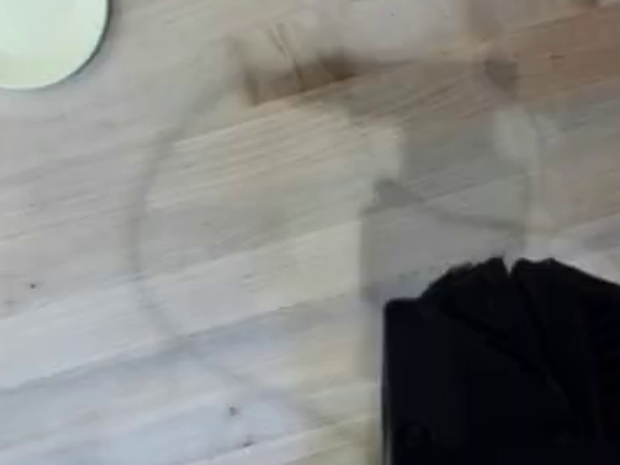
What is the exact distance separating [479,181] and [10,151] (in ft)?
1.017

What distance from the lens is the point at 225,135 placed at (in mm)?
407

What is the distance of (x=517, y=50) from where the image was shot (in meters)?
0.385

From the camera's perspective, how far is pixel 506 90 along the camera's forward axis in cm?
38.9

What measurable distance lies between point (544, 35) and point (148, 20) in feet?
0.838

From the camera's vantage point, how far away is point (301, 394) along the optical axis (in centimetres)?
43.2

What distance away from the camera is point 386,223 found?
40.9cm

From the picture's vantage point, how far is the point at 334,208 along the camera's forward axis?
409 millimetres

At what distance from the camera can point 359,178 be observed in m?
0.405

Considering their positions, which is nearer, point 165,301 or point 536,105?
point 536,105

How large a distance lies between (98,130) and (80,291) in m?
0.110

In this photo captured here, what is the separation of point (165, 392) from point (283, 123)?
205 mm

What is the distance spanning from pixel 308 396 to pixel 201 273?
115mm

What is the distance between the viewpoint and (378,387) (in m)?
0.428

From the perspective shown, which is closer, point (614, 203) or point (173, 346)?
point (614, 203)

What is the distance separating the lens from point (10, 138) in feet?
1.367

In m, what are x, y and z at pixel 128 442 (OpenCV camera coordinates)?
(-0.127, 0.149, 0.445)

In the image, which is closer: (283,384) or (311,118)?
(311,118)

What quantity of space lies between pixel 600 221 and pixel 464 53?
0.148m

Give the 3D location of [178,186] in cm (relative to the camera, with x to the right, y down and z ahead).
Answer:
(-8.6, -3.0, 41.4)

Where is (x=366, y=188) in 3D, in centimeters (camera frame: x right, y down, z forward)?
(3.8, -3.0, 40.6)
